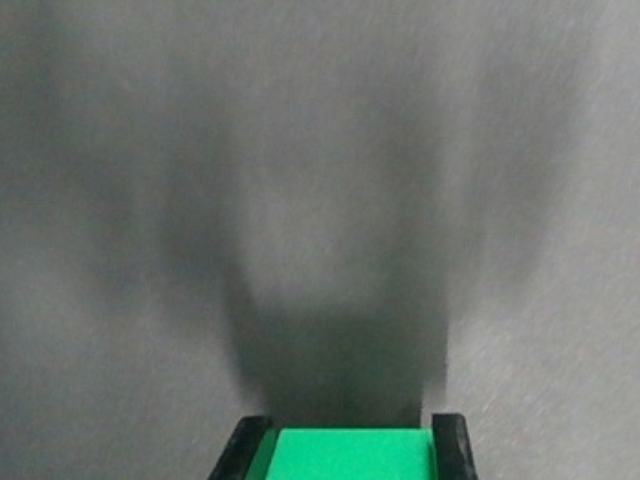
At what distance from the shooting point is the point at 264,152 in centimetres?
16.4

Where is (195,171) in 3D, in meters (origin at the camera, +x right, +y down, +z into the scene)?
(-0.028, -0.016, 0.167)

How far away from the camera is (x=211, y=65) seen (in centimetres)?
15.9

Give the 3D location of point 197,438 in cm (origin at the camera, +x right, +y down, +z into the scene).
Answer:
(-3.1, 5.1, 18.8)

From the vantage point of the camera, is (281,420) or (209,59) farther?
(281,420)

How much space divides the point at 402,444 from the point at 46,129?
0.106m

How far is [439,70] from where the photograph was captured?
154 millimetres

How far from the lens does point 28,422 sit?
0.627ft

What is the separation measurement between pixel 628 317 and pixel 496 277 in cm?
3.4

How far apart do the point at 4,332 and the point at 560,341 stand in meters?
0.136

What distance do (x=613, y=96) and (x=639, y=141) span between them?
1.2 cm

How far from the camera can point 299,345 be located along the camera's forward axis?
0.177 m

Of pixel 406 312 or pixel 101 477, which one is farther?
pixel 101 477

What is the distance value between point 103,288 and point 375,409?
0.073 metres

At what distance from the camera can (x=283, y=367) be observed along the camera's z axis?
179mm

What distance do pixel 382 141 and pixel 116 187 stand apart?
0.063 metres

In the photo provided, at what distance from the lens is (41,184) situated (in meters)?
0.172

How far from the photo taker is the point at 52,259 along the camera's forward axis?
0.581 ft

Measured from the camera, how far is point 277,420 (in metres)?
0.184

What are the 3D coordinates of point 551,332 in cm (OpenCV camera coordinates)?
(5.6, 2.3, 16.9)

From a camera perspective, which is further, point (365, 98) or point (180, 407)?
point (180, 407)
